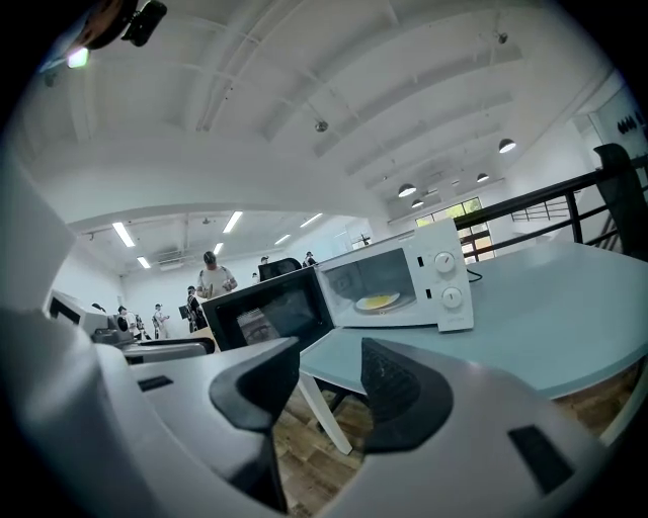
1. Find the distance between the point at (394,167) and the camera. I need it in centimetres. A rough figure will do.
398
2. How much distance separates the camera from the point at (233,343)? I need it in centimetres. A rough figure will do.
32
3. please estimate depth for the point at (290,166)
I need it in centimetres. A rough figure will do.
277
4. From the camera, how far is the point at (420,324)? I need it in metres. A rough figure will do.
0.34
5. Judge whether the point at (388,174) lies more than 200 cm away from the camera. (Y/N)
Y
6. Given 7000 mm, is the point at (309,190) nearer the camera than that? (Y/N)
Y
